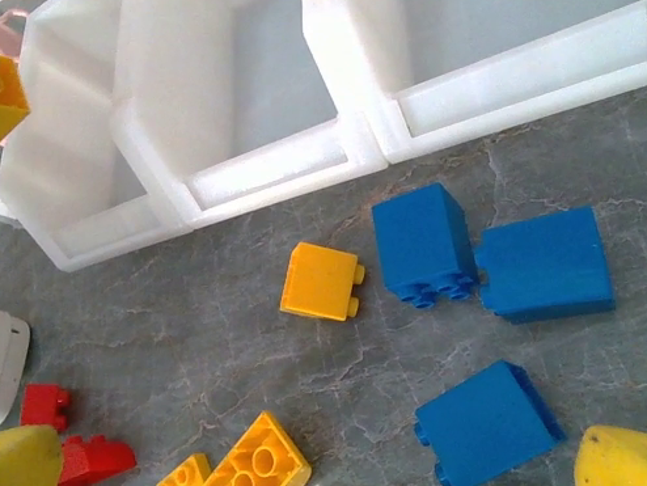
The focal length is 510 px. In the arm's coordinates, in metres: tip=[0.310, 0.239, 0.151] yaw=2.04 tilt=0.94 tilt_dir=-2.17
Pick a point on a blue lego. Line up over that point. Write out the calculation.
Blue lego: pixel (491, 423)
Where the gripper would land: (486, 444)
Offset right in the picture ≈ 0.002 m
Offset up in the picture ≈ 0.007 m
Picture right, in the arm's axes = (cos(yaw), sin(yaw)) = (cos(2.04), sin(2.04)) = (-0.452, 0.892)
Picture up, in the arm's axes = (-sin(yaw), cos(yaw)) = (-0.892, -0.452)
Move = offset right × picture right + offset up × picture up = 0.002 × (-0.452, 0.892) + 0.007 × (-0.892, -0.452) = (-0.007, -0.001) m
Goal = tip + move = (0.310, 0.239) + (-0.007, -0.001) = (0.303, 0.238) m
Length of the move = √((-0.007)² + (-0.001)²) = 0.007 m
Lined up before the move (within 0.02 m)? 0.007 < 0.02, so yes
